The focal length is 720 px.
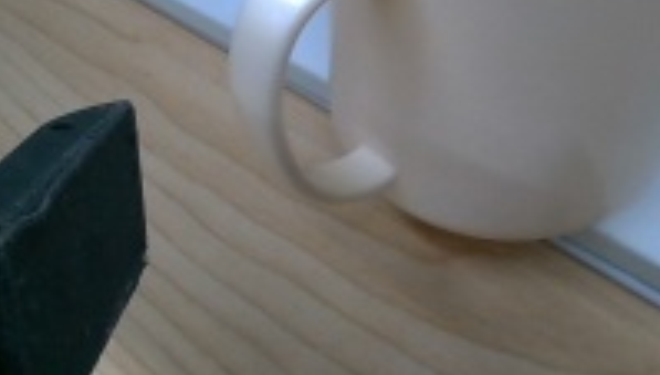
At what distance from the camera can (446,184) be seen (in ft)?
0.523

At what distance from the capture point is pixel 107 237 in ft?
0.290

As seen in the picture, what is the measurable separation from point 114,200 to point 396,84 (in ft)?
0.241

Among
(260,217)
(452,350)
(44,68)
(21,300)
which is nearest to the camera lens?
(21,300)

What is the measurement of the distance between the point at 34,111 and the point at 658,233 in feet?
0.598

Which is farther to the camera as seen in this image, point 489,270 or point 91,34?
point 91,34

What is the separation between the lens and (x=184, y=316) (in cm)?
18.2

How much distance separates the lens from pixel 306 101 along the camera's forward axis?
0.220m

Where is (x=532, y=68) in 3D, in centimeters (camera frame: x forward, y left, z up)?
(13.0, -3.7, 2.2)

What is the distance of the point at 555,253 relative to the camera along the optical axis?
185mm

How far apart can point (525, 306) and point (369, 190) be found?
1.98 inches

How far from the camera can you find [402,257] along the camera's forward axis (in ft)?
0.615

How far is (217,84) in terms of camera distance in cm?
22.8

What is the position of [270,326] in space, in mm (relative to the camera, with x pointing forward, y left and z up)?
(179, 14, -33)

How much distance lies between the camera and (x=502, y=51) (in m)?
0.128

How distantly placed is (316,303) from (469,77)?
74mm

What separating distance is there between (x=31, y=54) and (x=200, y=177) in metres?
0.083

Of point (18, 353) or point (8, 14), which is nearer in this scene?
point (18, 353)

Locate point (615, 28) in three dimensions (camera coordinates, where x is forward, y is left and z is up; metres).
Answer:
(0.122, -0.050, 0.028)

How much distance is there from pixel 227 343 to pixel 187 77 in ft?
0.304

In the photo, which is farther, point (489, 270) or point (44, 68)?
point (44, 68)

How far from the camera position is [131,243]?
9.5 centimetres

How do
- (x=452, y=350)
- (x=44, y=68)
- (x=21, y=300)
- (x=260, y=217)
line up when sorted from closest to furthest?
(x=21, y=300) < (x=452, y=350) < (x=260, y=217) < (x=44, y=68)
